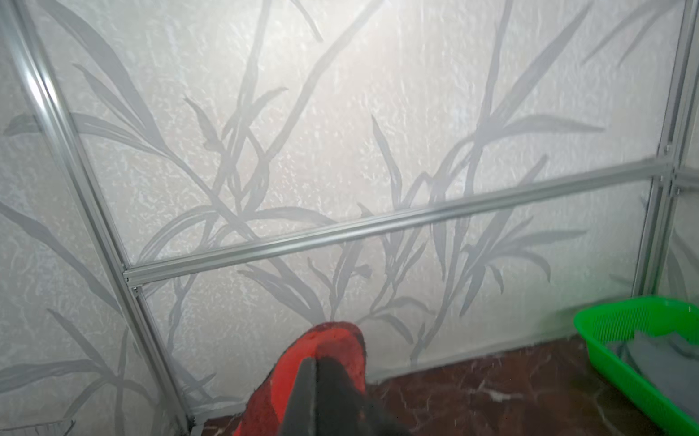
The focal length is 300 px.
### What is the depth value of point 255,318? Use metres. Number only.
0.704

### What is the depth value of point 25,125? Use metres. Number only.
0.435

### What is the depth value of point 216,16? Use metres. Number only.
0.488

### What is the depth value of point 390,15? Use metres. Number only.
0.543

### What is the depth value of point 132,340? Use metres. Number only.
0.614

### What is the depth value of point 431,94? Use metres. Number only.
0.608

